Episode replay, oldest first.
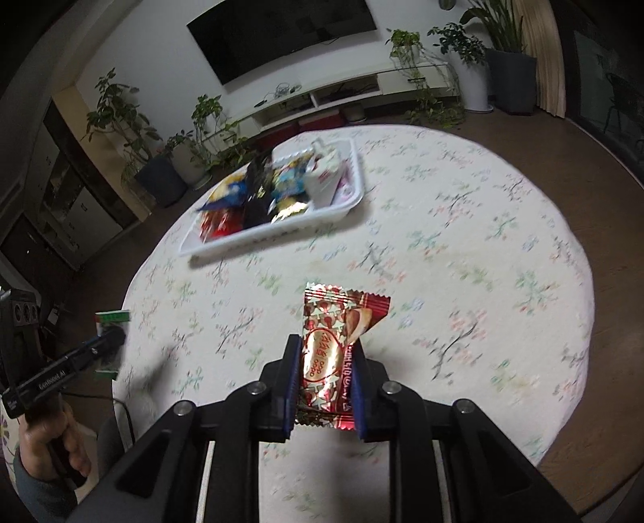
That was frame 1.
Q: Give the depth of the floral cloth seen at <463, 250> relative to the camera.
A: 191 millimeters
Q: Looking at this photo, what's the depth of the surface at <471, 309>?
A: 159 millimeters
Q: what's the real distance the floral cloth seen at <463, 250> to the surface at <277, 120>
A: 1958 millimeters
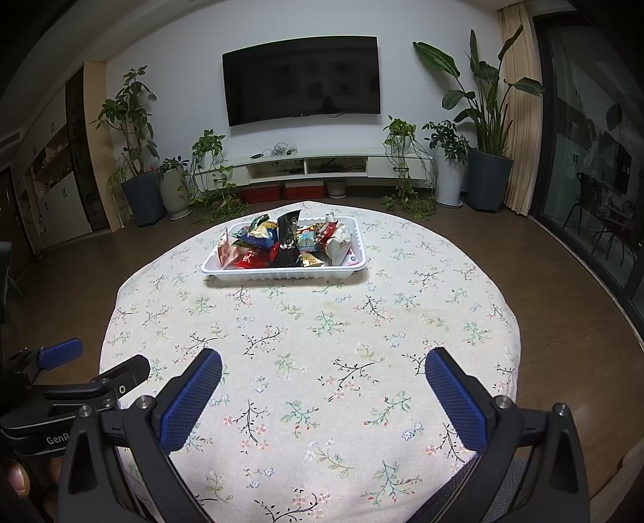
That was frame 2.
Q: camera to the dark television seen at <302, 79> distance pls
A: 1538 millimeters
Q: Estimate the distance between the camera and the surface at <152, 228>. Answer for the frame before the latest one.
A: 1988 millimeters
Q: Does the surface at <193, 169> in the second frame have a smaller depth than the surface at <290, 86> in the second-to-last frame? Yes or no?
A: no
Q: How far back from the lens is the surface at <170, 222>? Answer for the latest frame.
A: 2028 millimeters
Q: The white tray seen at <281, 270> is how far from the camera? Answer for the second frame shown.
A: 360 millimeters
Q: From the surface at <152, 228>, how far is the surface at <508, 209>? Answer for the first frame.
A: 2635 millimeters
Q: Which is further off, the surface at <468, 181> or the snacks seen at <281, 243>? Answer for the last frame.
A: the surface at <468, 181>
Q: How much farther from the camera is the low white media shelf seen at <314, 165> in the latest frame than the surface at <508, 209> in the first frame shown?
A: 1761 millimeters
